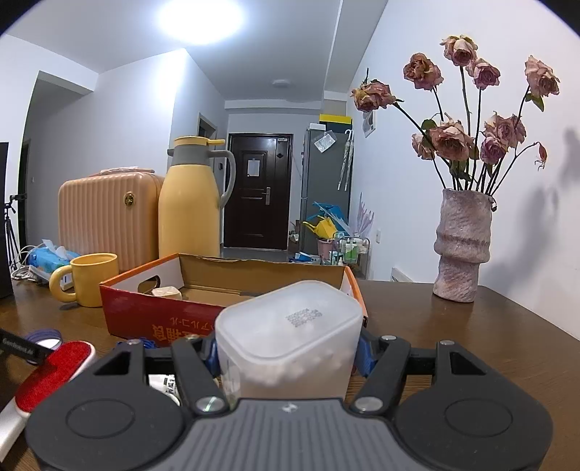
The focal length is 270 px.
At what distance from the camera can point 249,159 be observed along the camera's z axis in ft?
14.96

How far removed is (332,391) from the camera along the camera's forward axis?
10.0 centimetres

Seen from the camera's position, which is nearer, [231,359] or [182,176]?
[231,359]

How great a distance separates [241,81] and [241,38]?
48.88 inches

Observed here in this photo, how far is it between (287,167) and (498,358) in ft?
15.21

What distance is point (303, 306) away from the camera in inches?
4.21

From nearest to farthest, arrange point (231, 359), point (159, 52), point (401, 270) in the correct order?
point (231, 359) → point (401, 270) → point (159, 52)

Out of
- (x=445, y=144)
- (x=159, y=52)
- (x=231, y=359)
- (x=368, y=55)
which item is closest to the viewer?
(x=231, y=359)

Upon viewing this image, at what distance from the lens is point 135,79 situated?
2273 millimetres

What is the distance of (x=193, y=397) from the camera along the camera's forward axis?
5.8 cm

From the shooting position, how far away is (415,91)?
1125mm

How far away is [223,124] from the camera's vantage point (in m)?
4.29

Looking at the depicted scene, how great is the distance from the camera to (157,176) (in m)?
0.55

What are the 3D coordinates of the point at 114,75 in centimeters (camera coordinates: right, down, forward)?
(-223.6, -235.8, 224.7)

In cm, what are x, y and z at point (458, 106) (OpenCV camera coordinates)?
(64.6, -60.0, 76.8)

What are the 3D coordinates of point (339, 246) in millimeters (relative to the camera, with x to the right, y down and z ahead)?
(379, -115, 2095)

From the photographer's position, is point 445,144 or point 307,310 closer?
point 307,310

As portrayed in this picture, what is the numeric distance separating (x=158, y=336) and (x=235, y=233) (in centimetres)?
462.7

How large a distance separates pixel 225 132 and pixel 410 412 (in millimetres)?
5118

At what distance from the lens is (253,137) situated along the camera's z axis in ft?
14.68

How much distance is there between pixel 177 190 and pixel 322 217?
239.7 cm

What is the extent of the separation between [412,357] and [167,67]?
3.46 meters

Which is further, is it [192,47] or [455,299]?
[192,47]
